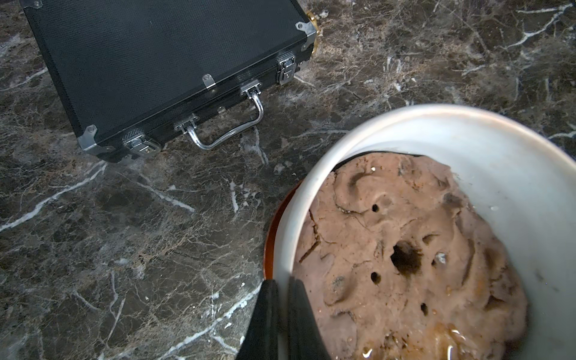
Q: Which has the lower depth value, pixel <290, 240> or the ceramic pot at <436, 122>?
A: Pixel <290, 240>
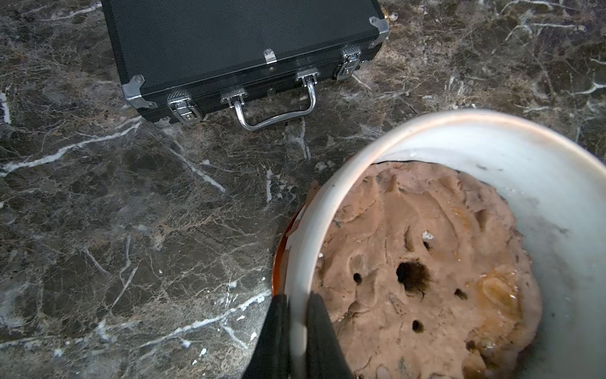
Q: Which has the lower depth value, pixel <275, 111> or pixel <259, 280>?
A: Pixel <259, 280>
